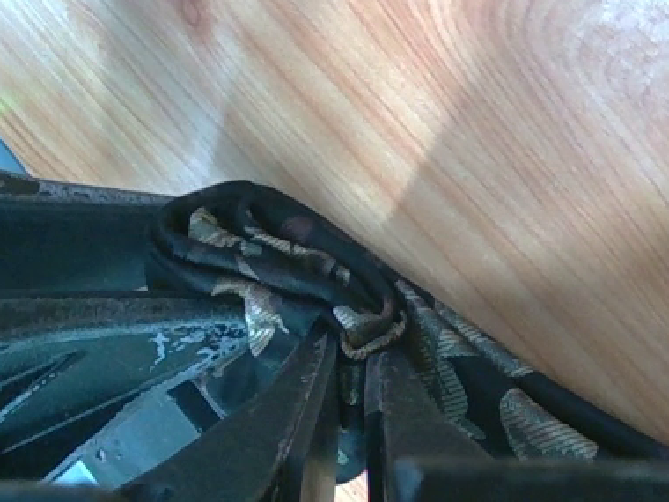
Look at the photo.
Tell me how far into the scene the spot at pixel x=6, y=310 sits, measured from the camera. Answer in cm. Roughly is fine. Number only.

14

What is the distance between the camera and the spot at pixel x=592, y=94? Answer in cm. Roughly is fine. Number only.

11

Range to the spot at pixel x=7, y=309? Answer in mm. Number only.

136

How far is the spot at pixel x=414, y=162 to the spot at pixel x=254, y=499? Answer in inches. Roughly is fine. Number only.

3

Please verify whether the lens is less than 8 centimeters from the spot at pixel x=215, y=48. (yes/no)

No.

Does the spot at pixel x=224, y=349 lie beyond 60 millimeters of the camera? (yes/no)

Yes.

